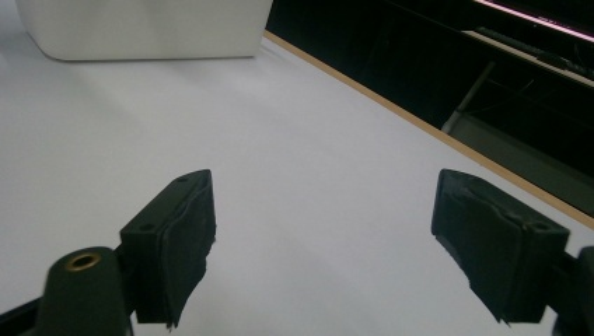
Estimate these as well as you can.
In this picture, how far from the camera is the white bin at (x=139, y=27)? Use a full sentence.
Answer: The white bin at (x=139, y=27) has a depth from the camera of 316 mm.
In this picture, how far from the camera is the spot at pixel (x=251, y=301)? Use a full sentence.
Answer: The spot at pixel (x=251, y=301) has a depth from the camera of 165 mm.
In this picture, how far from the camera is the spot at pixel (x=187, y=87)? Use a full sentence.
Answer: The spot at pixel (x=187, y=87) has a depth from the camera of 328 mm.
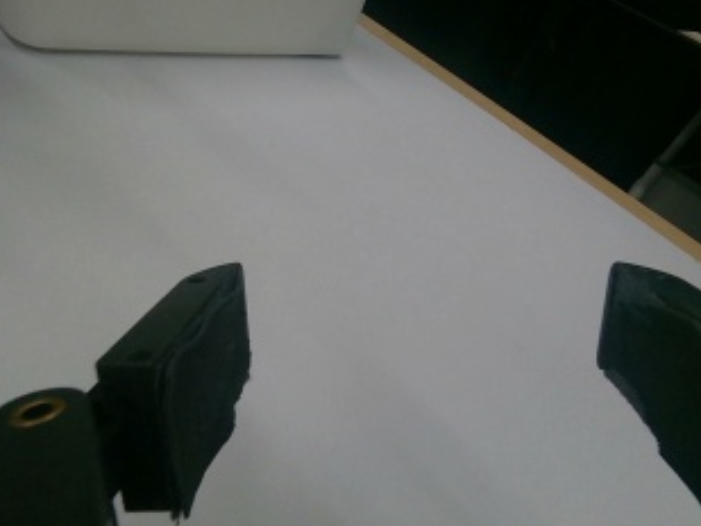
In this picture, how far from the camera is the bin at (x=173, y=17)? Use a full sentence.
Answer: The bin at (x=173, y=17) has a depth from the camera of 332 mm.
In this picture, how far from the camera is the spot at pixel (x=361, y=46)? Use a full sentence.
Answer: The spot at pixel (x=361, y=46) has a depth from the camera of 503 mm.
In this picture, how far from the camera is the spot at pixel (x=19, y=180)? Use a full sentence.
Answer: The spot at pixel (x=19, y=180) has a depth from the camera of 223 mm.
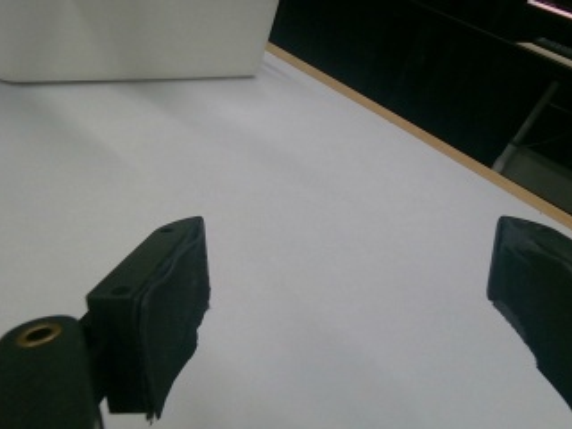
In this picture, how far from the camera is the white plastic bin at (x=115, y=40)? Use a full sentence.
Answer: The white plastic bin at (x=115, y=40) has a depth from the camera of 334 mm.
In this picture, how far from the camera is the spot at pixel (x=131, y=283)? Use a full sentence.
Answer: The spot at pixel (x=131, y=283) has a depth from the camera of 67 mm.
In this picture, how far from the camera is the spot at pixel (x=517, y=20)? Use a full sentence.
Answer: The spot at pixel (x=517, y=20) has a depth from the camera of 1420 mm.
